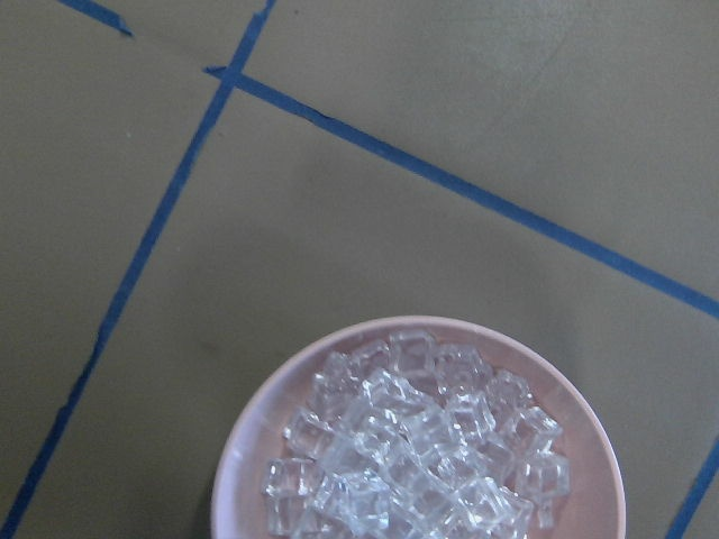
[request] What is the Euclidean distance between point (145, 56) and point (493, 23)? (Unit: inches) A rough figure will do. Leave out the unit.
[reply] 9
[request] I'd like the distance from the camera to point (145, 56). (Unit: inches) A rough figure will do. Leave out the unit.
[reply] 14
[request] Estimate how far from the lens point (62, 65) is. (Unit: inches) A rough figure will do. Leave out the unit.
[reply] 14
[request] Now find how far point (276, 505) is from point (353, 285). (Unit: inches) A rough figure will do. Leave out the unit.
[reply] 6
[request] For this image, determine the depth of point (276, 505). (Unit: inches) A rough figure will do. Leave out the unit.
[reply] 12
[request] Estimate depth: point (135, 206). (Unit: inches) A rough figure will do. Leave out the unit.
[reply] 14
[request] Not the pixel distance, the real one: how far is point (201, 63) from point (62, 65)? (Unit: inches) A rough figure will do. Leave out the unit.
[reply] 4
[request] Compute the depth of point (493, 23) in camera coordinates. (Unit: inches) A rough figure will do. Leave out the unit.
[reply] 14
